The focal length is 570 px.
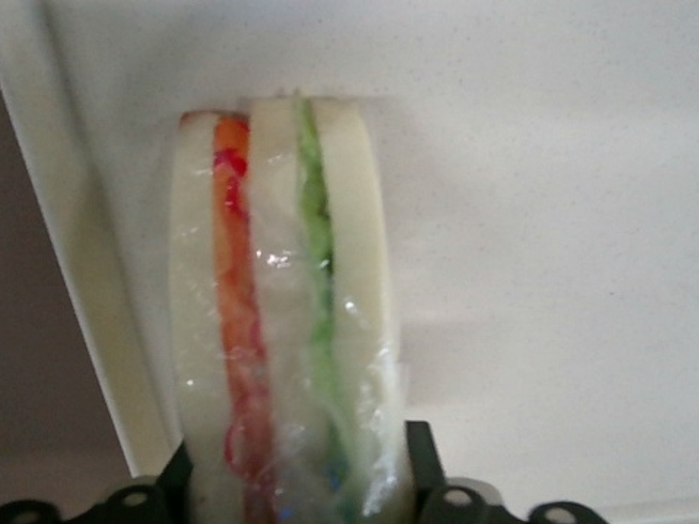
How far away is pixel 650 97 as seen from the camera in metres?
0.155

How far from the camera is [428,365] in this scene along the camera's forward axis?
190 millimetres

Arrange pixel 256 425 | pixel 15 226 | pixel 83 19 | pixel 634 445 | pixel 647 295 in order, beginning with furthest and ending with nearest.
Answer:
pixel 634 445, pixel 647 295, pixel 15 226, pixel 83 19, pixel 256 425

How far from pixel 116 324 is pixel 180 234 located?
65mm

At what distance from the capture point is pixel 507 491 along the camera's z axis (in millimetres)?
221

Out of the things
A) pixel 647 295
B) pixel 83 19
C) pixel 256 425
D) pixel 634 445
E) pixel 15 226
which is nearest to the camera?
pixel 256 425

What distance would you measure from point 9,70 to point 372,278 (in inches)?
3.94

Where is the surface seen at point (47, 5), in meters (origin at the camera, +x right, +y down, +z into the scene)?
(-0.071, -0.060, 0.133)

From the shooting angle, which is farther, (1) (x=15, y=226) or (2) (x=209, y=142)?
(1) (x=15, y=226)

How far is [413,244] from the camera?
0.169 metres

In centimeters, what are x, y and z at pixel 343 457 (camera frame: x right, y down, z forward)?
(-0.1, 3.9, 11.3)

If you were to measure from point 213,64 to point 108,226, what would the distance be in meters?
0.055

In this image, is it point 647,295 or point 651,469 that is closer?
point 647,295

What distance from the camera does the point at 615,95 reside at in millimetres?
154

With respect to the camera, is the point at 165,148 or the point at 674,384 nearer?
the point at 165,148

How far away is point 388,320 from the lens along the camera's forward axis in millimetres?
119

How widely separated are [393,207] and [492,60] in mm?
48

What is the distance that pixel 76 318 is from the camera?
6.92 inches

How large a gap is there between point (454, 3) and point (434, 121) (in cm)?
3.0

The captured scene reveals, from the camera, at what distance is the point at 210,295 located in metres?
0.118

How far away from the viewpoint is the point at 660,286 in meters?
0.184

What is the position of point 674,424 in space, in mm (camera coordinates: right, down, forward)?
(124, 62, 212)
